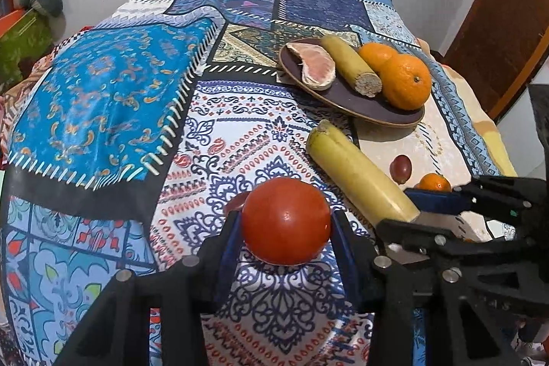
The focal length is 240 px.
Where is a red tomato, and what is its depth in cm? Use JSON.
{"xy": [286, 213], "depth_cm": 10.6}
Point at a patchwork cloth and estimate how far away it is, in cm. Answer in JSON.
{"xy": [286, 340], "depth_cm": 10.9}
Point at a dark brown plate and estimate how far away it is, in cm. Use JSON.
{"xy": [339, 95], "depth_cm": 25.1}
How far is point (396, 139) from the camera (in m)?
0.236
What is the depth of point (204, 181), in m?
0.173
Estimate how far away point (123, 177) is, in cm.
13.4
